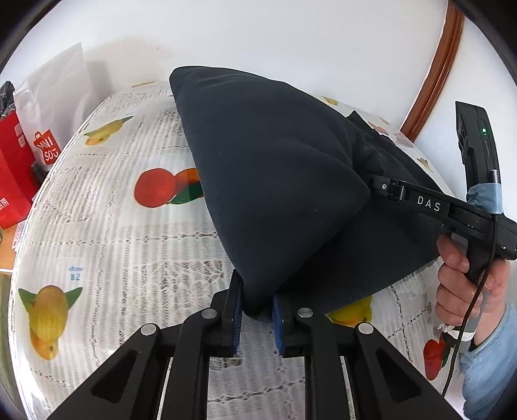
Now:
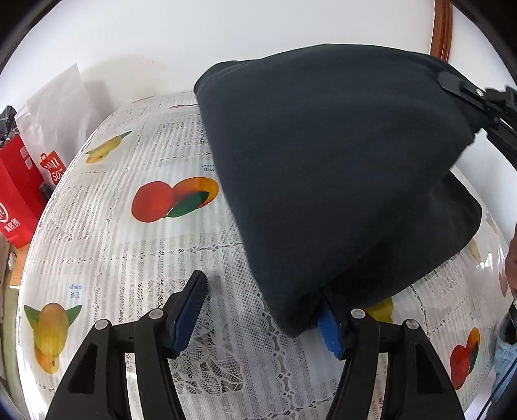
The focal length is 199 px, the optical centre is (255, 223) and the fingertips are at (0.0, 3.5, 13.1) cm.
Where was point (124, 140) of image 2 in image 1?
[125, 124]
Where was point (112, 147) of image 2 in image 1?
[113, 130]
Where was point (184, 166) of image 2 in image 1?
[186, 156]
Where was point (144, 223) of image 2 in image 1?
[147, 208]
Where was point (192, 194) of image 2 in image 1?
[194, 183]
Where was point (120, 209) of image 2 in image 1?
[122, 193]
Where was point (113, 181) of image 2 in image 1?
[114, 164]
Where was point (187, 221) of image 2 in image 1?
[190, 209]
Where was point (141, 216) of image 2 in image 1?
[144, 202]
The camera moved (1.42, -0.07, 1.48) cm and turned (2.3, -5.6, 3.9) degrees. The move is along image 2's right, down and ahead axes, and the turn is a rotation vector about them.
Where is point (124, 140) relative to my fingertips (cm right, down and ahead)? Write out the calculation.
In image 1: (125, 124)
Lens distortion: too large to triangulate
Estimated depth ≈ 21.7 cm
Right of the camera ≈ -18.5 cm
Down from the camera ≈ -11.8 cm
From the fingertips = (right, down, depth) − fingertips = (-18.5, -11.8, 21.7) − (0.0, 3.5, 13.1) = (-18.5, -15.3, 8.6) cm
Between the fingers? no
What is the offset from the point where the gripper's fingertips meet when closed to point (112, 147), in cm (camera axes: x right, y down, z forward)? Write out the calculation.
In image 1: (113, 130)
Lens distortion: too large to triangulate
Estimated depth ≈ 20.8 cm
Right of the camera ≈ -19.7 cm
Down from the camera ≈ -10.6 cm
From the fingertips = (right, down, depth) − fingertips = (-19.7, -10.6, 20.8) − (0.0, 3.5, 13.1) = (-19.7, -14.1, 7.7) cm
Between the fingers? no
